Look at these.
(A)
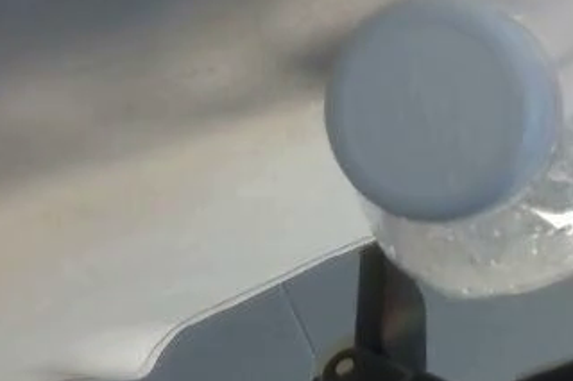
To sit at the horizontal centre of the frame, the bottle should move left.
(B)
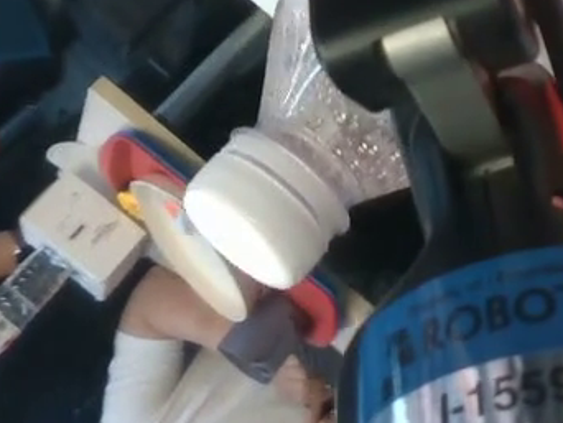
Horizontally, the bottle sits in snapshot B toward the left.
